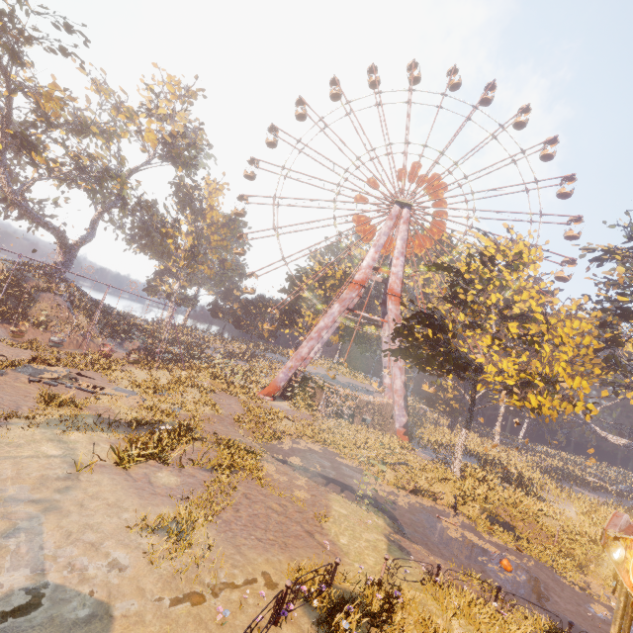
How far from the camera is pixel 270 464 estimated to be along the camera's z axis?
52.8 feet

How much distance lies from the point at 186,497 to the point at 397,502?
12.8m

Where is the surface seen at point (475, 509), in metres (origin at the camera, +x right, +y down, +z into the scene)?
(10.31, 12.56, 20.56)

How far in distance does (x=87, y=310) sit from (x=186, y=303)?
117 ft

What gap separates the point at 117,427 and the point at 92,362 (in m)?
13.2

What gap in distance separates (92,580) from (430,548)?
13.3 meters

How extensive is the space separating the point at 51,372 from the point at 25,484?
1241 cm

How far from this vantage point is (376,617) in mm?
8117

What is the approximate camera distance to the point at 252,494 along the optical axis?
41.0 ft

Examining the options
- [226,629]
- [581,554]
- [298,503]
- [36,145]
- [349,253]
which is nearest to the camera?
[226,629]

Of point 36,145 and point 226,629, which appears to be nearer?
point 226,629

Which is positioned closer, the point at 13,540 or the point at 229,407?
the point at 13,540

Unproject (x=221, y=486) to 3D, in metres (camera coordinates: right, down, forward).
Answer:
(-3.70, 6.58, 12.27)

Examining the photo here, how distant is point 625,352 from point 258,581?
72891mm

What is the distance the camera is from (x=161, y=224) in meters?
40.4

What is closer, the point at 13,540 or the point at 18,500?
the point at 13,540

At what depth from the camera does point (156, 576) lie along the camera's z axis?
736 centimetres

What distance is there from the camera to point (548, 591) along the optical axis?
14.0 m

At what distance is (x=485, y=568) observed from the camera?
14.1 m

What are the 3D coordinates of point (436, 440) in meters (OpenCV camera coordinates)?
(15.32, 15.82, 40.34)

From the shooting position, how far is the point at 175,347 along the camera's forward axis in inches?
1850

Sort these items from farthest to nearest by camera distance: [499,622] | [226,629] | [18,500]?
[499,622] > [18,500] > [226,629]

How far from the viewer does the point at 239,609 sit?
7152 millimetres
